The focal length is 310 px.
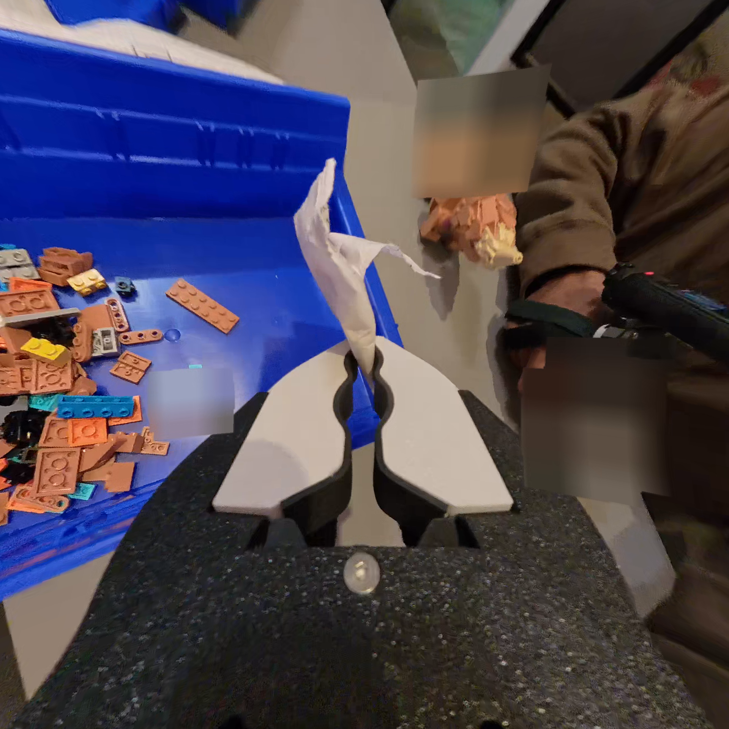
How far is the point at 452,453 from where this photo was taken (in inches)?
2.96

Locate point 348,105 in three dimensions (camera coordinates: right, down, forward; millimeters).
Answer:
(-11, -173, 204)

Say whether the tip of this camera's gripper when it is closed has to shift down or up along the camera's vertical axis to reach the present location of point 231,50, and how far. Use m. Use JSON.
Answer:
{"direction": "up", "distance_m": 0.390}

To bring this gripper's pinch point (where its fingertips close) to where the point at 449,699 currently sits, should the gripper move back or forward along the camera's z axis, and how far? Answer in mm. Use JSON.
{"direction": "back", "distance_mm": 106}

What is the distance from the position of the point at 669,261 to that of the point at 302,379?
508 millimetres

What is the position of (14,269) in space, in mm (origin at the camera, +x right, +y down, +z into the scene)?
(-201, -55, 175)

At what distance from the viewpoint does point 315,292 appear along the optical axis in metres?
0.270

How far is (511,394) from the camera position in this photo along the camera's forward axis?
0.346 m

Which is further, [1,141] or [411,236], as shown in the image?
[411,236]

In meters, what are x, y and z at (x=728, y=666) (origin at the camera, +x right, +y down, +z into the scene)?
(0.330, 0.274, 0.278)

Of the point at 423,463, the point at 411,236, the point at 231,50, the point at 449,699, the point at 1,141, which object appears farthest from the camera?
the point at 231,50

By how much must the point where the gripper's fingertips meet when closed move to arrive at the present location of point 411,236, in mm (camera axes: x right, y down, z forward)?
(53, -132, 195)

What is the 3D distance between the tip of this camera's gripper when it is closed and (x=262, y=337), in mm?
125

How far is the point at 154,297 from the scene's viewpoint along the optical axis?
215mm

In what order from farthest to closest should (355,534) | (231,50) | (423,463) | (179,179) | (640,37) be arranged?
(640,37) > (231,50) > (355,534) > (179,179) > (423,463)

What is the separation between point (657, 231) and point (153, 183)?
55.2cm

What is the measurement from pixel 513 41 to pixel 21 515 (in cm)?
256.9

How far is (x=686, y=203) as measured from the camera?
1.186 ft

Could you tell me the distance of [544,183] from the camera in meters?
0.362

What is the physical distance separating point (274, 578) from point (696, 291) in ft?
1.728

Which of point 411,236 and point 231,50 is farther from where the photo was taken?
point 231,50

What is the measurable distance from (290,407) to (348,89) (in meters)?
0.550

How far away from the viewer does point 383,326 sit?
0.231m

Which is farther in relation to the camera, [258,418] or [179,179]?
[179,179]

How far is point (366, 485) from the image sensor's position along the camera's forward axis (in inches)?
9.86

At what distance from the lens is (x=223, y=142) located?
0.195 metres

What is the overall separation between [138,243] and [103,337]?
7.5cm
